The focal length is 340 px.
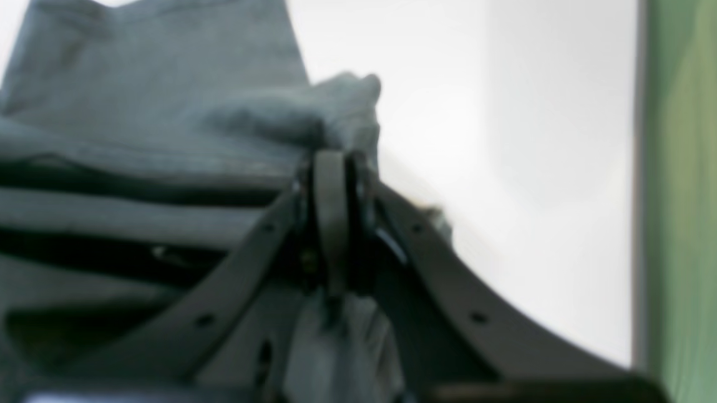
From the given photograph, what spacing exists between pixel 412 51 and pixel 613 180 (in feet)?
0.447

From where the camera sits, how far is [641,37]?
219 mm

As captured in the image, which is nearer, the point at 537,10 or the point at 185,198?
the point at 185,198

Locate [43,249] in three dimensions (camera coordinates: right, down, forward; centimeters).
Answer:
(-13.7, 2.1, 14.3)

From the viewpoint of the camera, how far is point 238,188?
151 millimetres

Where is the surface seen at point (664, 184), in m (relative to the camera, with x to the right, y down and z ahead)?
(0.171, -0.010, 0.196)

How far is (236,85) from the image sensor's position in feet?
0.553

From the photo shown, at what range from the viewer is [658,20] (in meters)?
0.222

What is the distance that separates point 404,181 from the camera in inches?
7.39

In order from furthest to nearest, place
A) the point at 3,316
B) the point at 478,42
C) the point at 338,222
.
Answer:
the point at 478,42
the point at 3,316
the point at 338,222

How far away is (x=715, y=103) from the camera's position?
20.7cm

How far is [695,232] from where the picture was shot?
0.624ft

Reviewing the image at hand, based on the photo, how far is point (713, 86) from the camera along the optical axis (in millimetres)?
210

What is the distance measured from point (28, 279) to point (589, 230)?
0.273 metres

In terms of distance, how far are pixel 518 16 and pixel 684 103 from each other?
11.0 cm

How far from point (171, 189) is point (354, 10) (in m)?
0.150

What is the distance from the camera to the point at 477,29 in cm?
21.3

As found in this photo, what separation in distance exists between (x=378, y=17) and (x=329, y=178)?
0.155m

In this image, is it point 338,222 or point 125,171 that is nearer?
point 338,222

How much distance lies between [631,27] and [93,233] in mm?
323

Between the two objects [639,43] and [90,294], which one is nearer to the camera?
[90,294]

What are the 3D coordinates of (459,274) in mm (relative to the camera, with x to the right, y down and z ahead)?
(20, 14, 68)

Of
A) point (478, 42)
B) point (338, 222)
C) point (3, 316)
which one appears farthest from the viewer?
point (478, 42)
